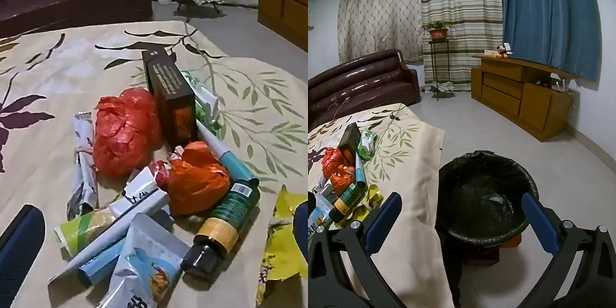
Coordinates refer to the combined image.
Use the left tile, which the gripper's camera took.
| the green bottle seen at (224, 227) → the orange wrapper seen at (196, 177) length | 0.034 m |
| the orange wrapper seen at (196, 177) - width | 0.041 m |
